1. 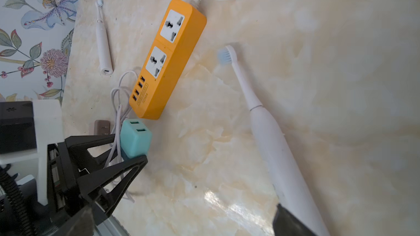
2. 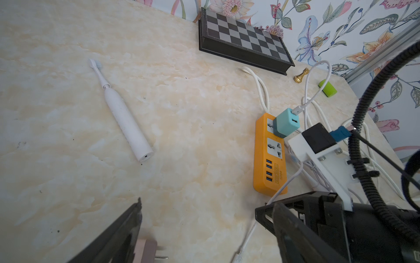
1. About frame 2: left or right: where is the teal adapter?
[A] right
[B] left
A
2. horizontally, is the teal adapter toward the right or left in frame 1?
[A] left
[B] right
A
